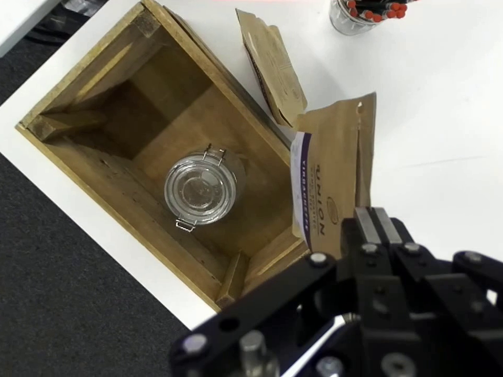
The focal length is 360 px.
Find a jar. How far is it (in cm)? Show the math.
Location: (204, 186)
Edges: (168, 205), (243, 167)
Span in pixels = √((243 − 168)² + (205 − 167)²) = 84 px
Physical span ≈ 12.1 cm
Depth = focal length × physical span / span in pixels = 360 × 12.1 / 84 = 51.9 cm
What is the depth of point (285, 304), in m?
0.100
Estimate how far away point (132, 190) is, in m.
0.514
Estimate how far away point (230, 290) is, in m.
0.494
